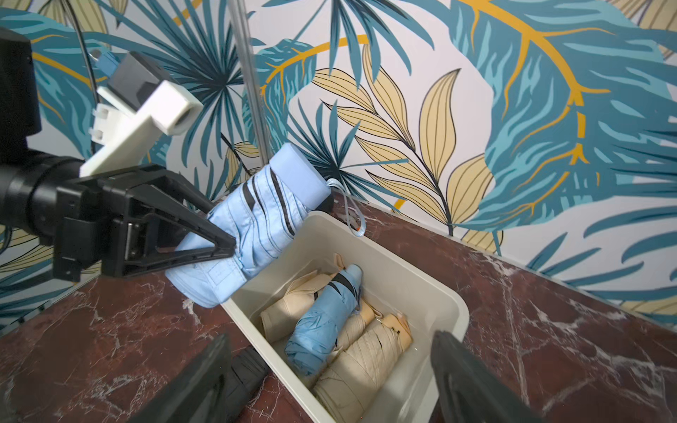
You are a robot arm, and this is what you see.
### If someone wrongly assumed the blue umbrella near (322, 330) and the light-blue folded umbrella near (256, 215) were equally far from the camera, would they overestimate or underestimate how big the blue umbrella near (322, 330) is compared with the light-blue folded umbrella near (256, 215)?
underestimate

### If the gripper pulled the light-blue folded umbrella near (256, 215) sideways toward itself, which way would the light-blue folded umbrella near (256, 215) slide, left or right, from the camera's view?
right

